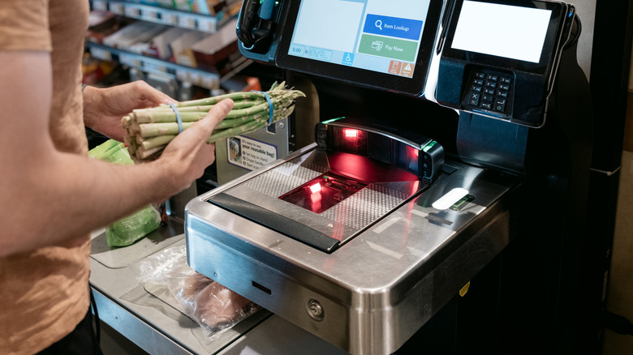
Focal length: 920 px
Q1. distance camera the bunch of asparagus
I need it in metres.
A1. Roughly 1.17 m from the viewpoint.

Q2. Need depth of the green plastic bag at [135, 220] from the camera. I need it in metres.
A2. Around 1.50 m.

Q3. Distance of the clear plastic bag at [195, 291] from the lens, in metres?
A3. It's about 1.32 m away.

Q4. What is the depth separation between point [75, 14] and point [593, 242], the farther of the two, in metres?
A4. Approximately 0.27 m.

